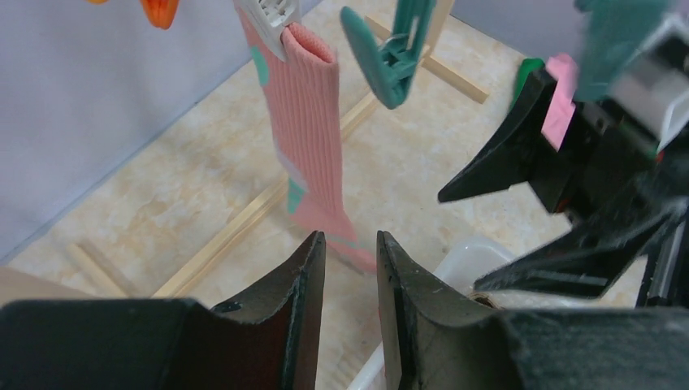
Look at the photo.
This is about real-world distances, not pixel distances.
A straight line from pixel (625, 369) to pixel (207, 221) would be 0.494 m long.
The straight-line distance between pixel (99, 261) and pixel (36, 132) is 0.164 m.
Pixel (207, 221) appears at a camera distance of 0.473 m.
